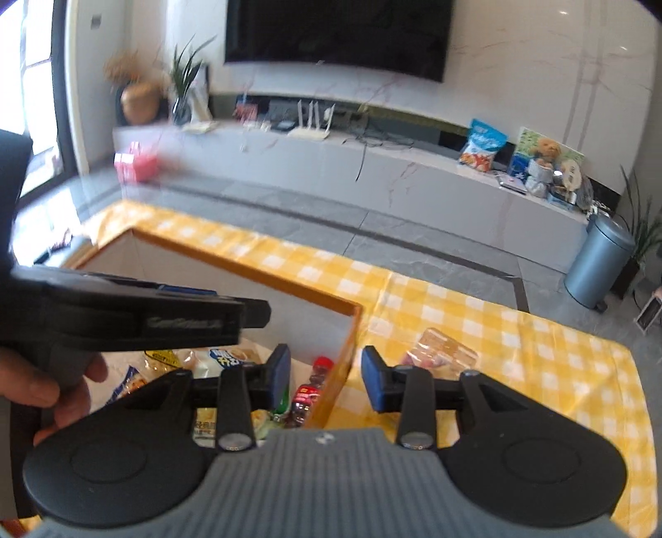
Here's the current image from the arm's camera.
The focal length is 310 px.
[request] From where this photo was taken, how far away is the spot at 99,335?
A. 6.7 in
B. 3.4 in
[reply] B. 3.4 in
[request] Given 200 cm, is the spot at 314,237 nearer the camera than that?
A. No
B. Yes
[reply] B. Yes
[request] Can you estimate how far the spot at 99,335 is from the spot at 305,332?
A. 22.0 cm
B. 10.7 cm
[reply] A. 22.0 cm
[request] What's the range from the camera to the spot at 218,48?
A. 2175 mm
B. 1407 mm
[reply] B. 1407 mm
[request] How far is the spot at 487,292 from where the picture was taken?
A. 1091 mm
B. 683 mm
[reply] A. 1091 mm
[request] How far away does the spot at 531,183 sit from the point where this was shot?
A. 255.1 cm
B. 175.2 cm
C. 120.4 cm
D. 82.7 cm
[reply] C. 120.4 cm
